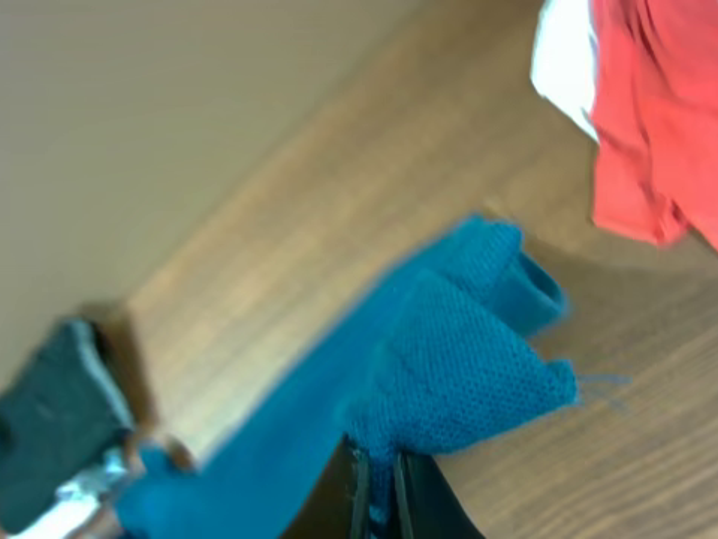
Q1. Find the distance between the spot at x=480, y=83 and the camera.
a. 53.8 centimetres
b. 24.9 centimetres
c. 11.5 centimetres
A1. a

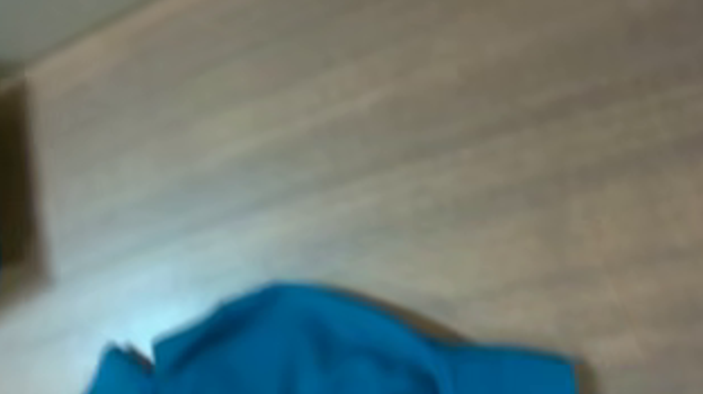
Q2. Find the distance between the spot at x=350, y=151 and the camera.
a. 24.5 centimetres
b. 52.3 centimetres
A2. b

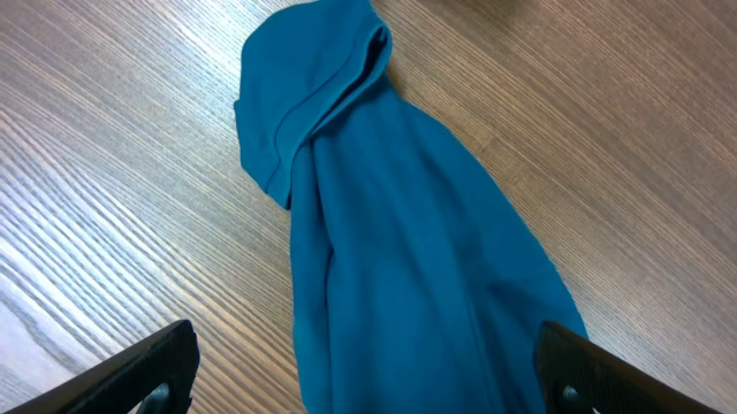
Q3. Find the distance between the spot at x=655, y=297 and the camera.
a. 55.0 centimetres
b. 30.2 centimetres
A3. b

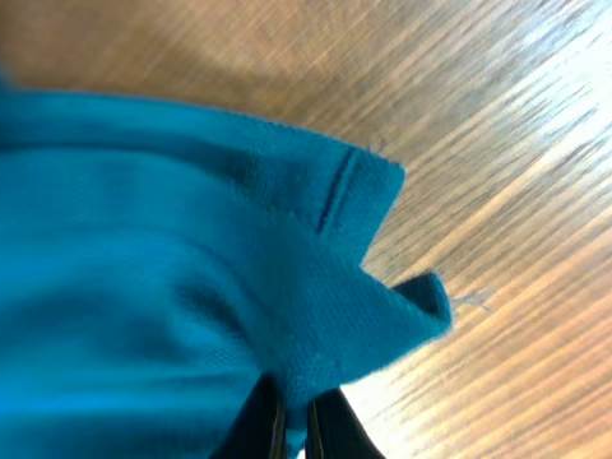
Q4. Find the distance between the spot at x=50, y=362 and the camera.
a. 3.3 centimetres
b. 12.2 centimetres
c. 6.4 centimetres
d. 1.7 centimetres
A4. b

